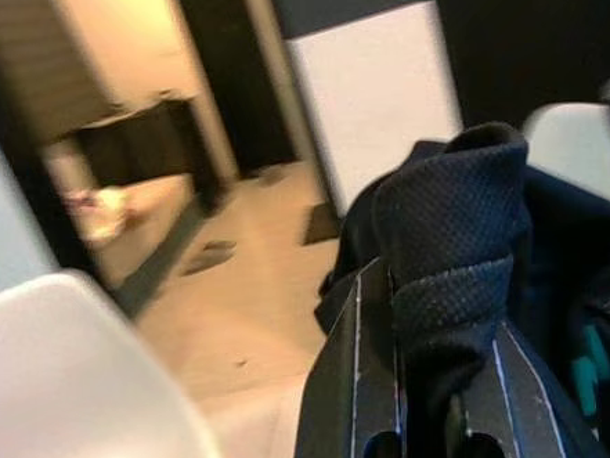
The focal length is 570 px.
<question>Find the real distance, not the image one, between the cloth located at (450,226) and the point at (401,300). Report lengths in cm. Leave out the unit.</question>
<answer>1.2</answer>
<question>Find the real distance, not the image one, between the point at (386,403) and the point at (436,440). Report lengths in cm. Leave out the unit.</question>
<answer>0.9</answer>
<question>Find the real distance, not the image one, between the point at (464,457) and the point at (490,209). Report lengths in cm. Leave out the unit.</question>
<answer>3.2</answer>
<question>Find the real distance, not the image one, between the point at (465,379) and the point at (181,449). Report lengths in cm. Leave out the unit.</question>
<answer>92.8</answer>
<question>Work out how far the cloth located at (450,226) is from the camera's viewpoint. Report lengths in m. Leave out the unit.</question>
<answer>0.074</answer>
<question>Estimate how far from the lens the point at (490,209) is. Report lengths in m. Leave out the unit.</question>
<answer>0.074</answer>
